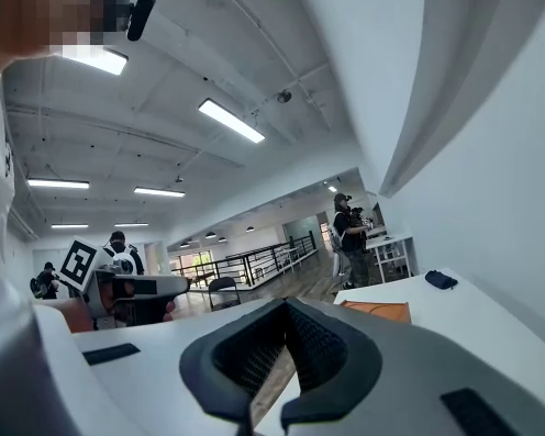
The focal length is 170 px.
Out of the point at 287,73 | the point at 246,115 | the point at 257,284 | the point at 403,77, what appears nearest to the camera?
the point at 403,77

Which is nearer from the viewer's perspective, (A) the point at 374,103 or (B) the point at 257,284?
(A) the point at 374,103

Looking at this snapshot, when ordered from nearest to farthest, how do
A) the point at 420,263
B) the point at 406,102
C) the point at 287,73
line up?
the point at 406,102, the point at 420,263, the point at 287,73

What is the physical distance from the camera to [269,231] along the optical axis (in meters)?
5.11

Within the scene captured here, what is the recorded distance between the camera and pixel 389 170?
1282 mm

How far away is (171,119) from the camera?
2367mm

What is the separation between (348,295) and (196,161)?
14.027 ft

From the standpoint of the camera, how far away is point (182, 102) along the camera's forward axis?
2114mm

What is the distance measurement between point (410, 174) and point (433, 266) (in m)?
0.87

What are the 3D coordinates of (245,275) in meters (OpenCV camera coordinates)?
(-0.768, 1.598, 4.545)

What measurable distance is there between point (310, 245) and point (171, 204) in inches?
203.89

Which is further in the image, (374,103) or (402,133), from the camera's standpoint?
(374,103)

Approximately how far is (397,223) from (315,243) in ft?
8.91

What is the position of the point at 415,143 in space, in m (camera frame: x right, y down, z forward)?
(0.888, -0.474, 0.774)

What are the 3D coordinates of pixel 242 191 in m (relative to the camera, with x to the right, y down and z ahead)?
(-0.805, -0.696, 4.379)

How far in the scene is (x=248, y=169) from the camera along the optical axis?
4267mm

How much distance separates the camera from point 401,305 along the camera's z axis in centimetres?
38.3

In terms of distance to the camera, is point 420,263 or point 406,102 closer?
point 406,102

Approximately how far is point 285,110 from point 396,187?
7.136 feet

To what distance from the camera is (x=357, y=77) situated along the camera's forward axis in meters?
0.87

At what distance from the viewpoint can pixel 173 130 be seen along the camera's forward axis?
2.62m

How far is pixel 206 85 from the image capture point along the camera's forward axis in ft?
6.31

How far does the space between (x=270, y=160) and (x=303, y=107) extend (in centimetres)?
158.7
